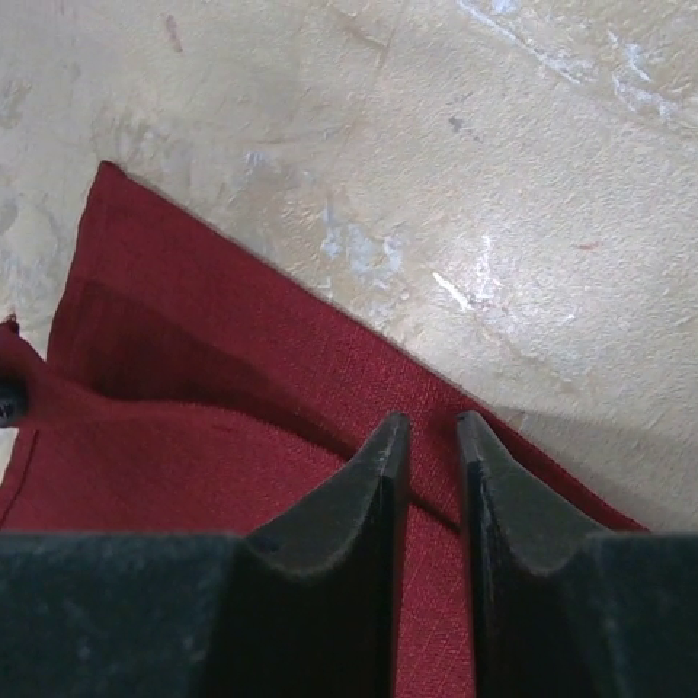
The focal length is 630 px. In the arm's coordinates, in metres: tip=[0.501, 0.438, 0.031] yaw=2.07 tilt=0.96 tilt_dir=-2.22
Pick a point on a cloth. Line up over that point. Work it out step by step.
Cloth: pixel (215, 388)
Going straight down, the gripper lands at: (447, 420)
Error right in the image ≈ -0.081 m
Error up in the image ≈ 0.003 m
Image right, in the arm's axes = (cos(yaw), sin(yaw)) = (cos(2.07), sin(2.07)) = (-0.479, 0.878)
Image up, in the arm's axes = (-sin(yaw), cos(yaw)) = (-0.878, -0.479)
Move = error right · image right + error up · image up = -0.081 · (-0.479, 0.878) + 0.003 · (-0.878, -0.479) = (0.036, -0.073) m
Target = tip + move = (0.501, 0.438) + (0.036, -0.073) = (0.537, 0.365) m
Length of the move = √(0.036² + (-0.073)²) = 0.081 m
Lined up already (within 0.02 m)? 0.081 ≥ 0.02, so no
